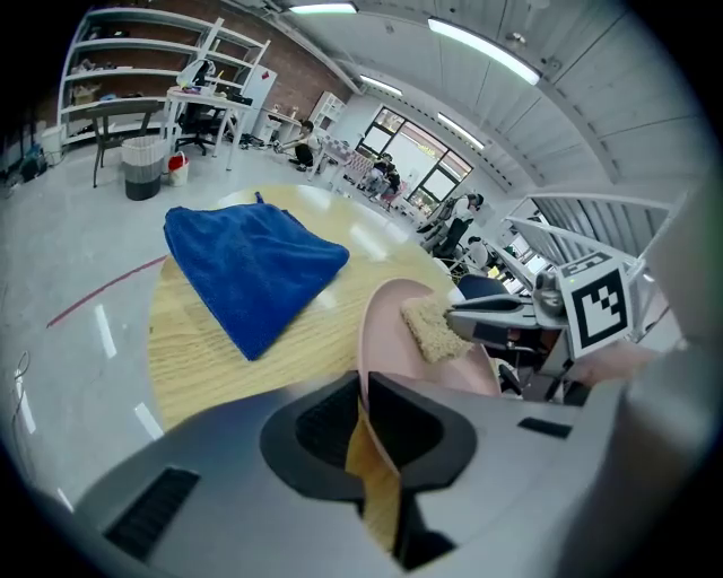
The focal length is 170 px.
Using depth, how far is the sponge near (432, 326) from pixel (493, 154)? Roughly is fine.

approx. 5.4 meters

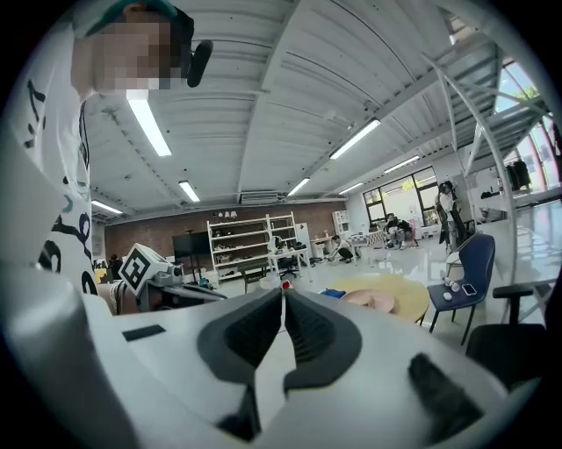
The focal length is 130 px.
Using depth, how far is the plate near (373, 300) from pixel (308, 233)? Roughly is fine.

approx. 4.9 meters

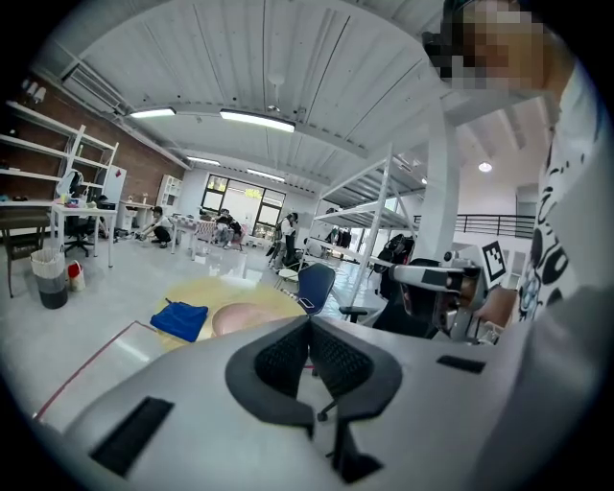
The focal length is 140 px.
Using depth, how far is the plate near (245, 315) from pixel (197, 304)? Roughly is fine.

approx. 0.2 meters

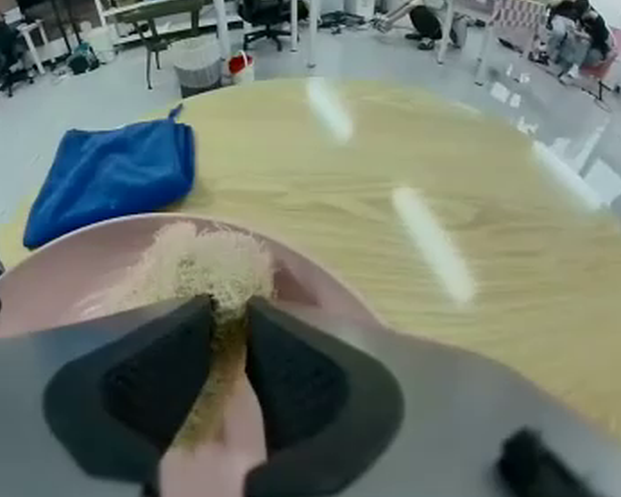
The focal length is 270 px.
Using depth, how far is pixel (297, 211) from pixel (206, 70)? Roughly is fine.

approx. 1.8 meters

